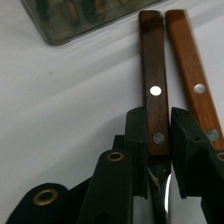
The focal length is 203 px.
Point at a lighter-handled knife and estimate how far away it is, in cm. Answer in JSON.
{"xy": [191, 78], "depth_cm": 11.7}
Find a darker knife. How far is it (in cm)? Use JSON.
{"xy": [154, 84], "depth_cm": 9.9}
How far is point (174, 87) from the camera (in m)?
0.12
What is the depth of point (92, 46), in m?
0.14
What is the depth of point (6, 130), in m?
0.11
